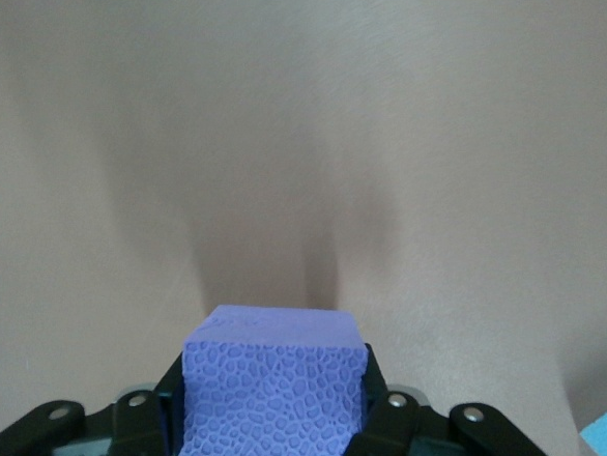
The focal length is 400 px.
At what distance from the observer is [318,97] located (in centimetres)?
20.1

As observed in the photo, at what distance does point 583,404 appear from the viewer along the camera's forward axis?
198mm

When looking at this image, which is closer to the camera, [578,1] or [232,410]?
[232,410]

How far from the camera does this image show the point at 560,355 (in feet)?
0.65

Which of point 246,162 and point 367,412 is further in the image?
point 246,162

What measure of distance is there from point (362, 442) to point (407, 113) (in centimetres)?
15.4

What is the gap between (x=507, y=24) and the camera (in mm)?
188

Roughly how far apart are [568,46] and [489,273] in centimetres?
11.3

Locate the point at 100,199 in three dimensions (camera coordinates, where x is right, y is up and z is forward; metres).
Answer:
(-0.111, 0.016, 0.219)

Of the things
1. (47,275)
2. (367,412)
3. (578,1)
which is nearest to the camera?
(367,412)

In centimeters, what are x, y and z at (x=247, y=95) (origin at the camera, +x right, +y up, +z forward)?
(-2.9, 6.8, 20.5)

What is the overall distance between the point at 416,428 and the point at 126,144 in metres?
0.19

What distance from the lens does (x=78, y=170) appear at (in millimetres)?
219

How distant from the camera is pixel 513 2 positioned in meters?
0.19

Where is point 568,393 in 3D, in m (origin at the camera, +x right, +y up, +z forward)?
(0.132, -0.082, 0.199)

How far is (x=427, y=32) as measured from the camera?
0.19m

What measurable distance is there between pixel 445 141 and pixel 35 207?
22.4 centimetres

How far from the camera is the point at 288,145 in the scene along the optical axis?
0.20 m

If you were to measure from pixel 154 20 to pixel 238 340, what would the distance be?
172 millimetres

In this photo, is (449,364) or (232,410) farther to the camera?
(449,364)

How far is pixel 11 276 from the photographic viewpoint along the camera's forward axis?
229 millimetres

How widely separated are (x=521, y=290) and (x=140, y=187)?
0.667ft

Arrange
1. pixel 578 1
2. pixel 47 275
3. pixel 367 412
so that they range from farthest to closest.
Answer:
pixel 47 275
pixel 578 1
pixel 367 412
